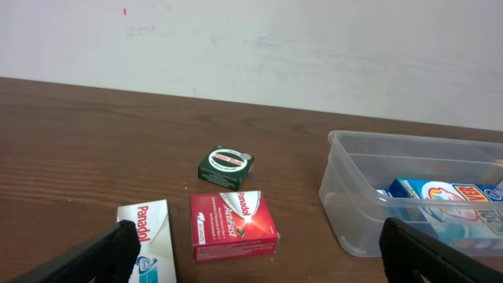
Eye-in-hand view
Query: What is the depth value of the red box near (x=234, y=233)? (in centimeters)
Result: 26.1 centimeters
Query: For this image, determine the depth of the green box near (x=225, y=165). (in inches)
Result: 14.2 inches
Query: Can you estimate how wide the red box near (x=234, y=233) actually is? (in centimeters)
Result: 8.5 centimeters
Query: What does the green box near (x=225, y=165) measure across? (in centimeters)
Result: 6.9 centimeters
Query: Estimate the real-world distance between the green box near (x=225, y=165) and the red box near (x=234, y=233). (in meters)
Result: 0.119 meters
